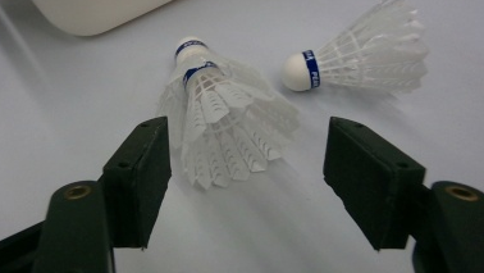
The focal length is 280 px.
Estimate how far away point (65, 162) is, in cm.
16.7
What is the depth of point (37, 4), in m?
0.200
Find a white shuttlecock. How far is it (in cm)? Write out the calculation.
Location: (219, 148)
Endpoints: (162, 94), (280, 156)
Size in pixels = √((280 - 162)² + (156 - 94)²) = 133 px
Real size ≈ 8.2 cm
Distance from the camera = focal length × real size / size in pixels = 280 × 8.2 / 133 = 17.3 cm
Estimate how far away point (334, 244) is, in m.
0.144
